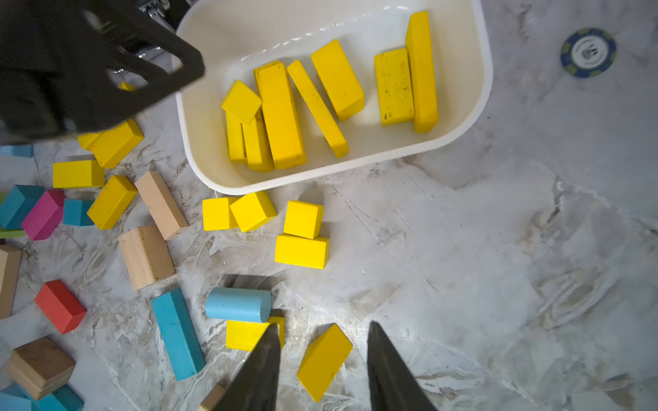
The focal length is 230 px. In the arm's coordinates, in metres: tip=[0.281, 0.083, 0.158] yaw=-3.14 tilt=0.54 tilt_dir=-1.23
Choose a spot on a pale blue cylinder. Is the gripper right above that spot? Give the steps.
Pale blue cylinder: at (238, 303)
Going straight down, the gripper lands at: (352, 263)
Offset right in the image ≈ -0.111 m
Offset up in the image ≈ -0.038 m
Image right, in the arm's axes = (cos(yaw), sin(yaw)) = (cos(-3.14), sin(-3.14)) = (-1.000, -0.002)
Image up, in the arm's axes = (-sin(yaw), cos(yaw)) = (0.002, -1.000)
Move = offset right · image right + offset up · image up = -0.111 · (-1.000, -0.002) + (-0.038) · (0.002, -1.000) = (0.111, 0.038) m
New position = tip + move = (0.281, 0.083) + (0.111, 0.038) = (0.392, 0.121) m
Length of the move = √(0.111² + 0.038²) = 0.117 m
Lined up (within 0.02 m)? 0.117 ≥ 0.02, so no
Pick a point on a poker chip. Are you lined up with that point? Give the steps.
Poker chip: at (588, 52)
Going straight down, the gripper lands at: (352, 263)
Offset right in the image ≈ 0.206 m
Offset up in the image ≈ 0.183 m
Image right, in the arm's axes = (cos(yaw), sin(yaw)) = (cos(-3.14), sin(-3.14)) = (-1.000, -0.002)
Image up, in the arm's axes = (-sin(yaw), cos(yaw)) = (0.002, -1.000)
Move = offset right · image right + offset up · image up = 0.206 · (-1.000, -0.002) + 0.183 · (0.002, -1.000) = (-0.206, -0.183) m
New position = tip + move = (0.281, 0.083) + (-0.206, -0.183) = (0.075, -0.100) m
Length of the move = √((-0.206)² + (-0.183)²) = 0.276 m
Lined up (within 0.02 m)? 0.276 ≥ 0.02, so no
